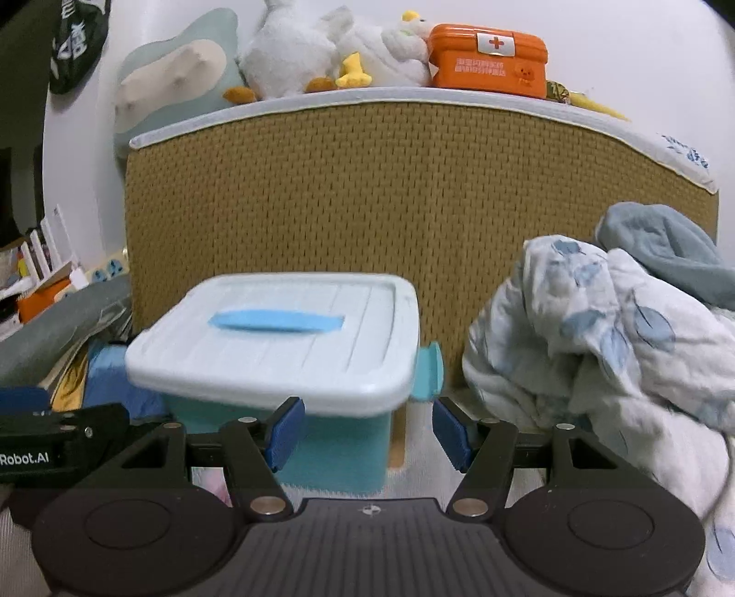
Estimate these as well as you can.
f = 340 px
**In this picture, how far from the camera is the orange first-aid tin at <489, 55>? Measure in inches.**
15.6 inches

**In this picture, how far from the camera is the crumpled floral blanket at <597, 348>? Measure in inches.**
8.4 inches

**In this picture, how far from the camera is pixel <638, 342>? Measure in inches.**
7.7 inches

